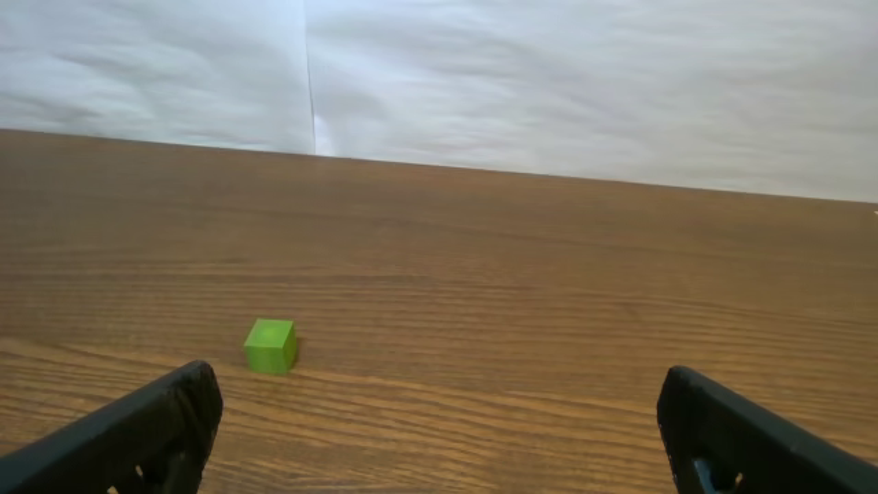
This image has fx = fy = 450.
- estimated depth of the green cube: 0.305m.
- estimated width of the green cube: 0.033m.
